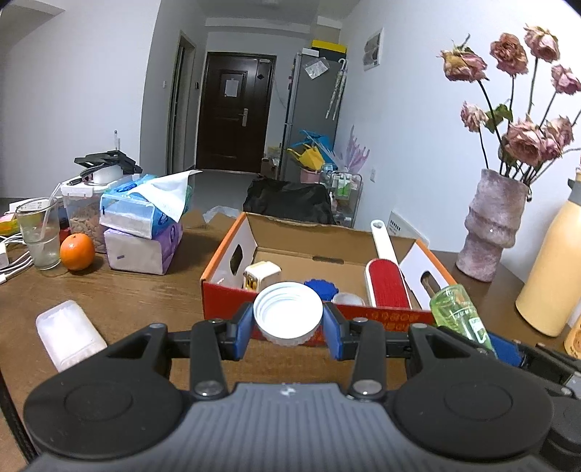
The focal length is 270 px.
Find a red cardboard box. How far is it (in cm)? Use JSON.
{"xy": [225, 303], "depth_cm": 27.5}
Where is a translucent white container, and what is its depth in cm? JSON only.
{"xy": [69, 334], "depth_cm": 19.5}
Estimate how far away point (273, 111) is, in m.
4.193
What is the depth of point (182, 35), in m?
2.448
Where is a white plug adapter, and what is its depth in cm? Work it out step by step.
Location: (262, 276)
Edge pixels: (243, 276), (280, 276)
Size in the image = 280 - 243 = 37 px
Actual size ≈ 5.1 cm
Distance = focal length · actual size / size in the image = 270 · 5.1 / 37 = 37.2 cm
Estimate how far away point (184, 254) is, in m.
0.449
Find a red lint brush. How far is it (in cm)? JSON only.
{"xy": [387, 287], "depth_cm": 35.4}
